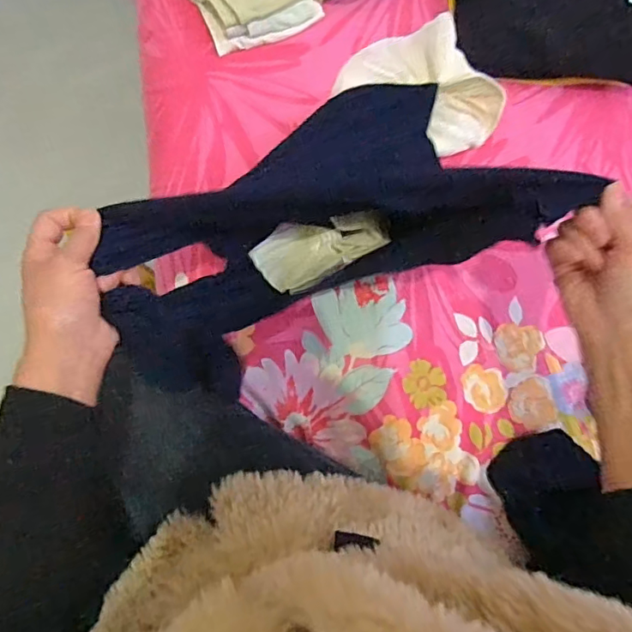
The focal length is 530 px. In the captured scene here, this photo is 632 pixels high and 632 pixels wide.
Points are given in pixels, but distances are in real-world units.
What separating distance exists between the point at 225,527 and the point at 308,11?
22.76 inches

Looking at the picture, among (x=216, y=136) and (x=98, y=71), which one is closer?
(x=216, y=136)

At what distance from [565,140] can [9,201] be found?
1.004m

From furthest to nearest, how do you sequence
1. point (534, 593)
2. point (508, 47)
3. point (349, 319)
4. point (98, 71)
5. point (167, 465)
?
point (98, 71), point (508, 47), point (349, 319), point (167, 465), point (534, 593)

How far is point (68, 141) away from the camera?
1.035 metres

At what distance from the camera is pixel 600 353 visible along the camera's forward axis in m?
0.406

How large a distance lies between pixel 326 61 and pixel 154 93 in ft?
0.726

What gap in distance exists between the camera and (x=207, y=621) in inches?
8.82

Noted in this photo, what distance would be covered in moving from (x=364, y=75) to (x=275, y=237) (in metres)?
0.245

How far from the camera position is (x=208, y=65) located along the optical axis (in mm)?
636

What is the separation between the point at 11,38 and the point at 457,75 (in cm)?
95.0

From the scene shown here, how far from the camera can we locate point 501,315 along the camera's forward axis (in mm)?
600

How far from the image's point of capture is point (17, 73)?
1007 millimetres

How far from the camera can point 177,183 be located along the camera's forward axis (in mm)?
609

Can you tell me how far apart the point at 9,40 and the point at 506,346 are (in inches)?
44.25

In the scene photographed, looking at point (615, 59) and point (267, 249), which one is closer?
point (267, 249)

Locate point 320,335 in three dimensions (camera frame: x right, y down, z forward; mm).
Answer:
(3, 21, 582)

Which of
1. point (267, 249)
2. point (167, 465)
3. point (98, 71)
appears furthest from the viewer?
point (98, 71)

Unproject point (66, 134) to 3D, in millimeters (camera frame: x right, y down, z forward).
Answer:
(-518, -377, 1034)

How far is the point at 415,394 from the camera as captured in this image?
576 millimetres

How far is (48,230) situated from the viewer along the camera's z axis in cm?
37.8

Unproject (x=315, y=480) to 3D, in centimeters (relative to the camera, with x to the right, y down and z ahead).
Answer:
(-0.2, 13.2, 43.2)

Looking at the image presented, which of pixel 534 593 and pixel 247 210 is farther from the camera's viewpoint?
pixel 247 210
